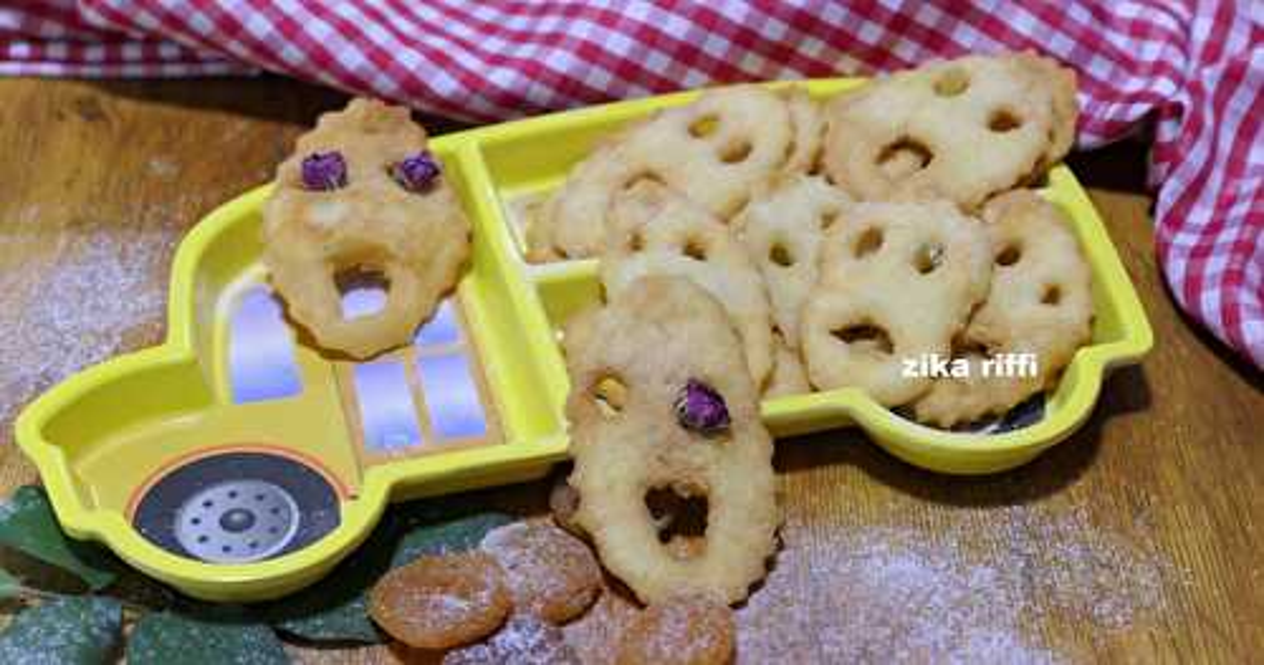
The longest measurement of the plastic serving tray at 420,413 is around 284 millimetres.
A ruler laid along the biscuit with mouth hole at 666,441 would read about 77 millimetres.
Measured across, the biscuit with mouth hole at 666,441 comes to 46 millimetres.
